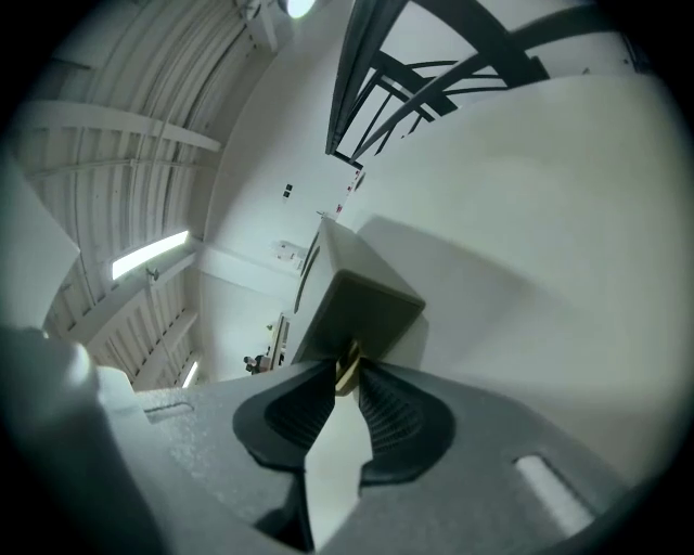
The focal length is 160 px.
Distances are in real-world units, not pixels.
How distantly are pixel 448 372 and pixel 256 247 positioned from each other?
115.94 inches

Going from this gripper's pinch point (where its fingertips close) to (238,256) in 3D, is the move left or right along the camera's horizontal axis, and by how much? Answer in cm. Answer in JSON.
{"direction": "left", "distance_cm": 183.2}

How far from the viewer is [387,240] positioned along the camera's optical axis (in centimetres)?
18.1

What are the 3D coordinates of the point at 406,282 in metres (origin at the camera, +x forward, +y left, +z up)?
(0.123, -0.045, -0.005)

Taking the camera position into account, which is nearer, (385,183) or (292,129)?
(385,183)

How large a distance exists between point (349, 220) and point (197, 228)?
311.0 cm

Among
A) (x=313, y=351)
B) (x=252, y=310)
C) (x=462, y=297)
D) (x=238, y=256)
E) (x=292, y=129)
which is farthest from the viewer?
(x=252, y=310)

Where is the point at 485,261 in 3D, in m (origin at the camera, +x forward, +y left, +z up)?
(0.072, -0.073, 0.008)

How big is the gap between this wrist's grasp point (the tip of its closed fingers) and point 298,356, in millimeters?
29

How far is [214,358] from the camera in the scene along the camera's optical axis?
10.551 ft

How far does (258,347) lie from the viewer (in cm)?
331.6

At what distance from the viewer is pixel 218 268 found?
2358 millimetres

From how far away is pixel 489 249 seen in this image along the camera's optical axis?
71mm

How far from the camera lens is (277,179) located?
2.17 metres

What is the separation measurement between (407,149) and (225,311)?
3.77 m

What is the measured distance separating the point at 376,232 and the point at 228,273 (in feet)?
9.97

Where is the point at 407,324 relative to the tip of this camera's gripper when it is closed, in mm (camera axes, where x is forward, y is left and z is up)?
(-4, -46, 21)

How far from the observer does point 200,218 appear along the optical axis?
2.06m

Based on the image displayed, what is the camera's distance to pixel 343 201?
2490 millimetres

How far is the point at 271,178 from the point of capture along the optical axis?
7.033 feet

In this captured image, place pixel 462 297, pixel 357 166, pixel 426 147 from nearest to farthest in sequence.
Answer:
pixel 462 297 < pixel 426 147 < pixel 357 166

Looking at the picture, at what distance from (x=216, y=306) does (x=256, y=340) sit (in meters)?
1.14

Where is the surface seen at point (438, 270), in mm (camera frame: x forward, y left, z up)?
(101, -60, 4)

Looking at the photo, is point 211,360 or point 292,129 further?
point 211,360

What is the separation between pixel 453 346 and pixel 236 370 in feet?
16.96

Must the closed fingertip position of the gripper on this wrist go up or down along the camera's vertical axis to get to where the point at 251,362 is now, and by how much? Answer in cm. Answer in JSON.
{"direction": "down", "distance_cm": 178.5}

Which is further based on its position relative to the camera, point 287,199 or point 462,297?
point 287,199
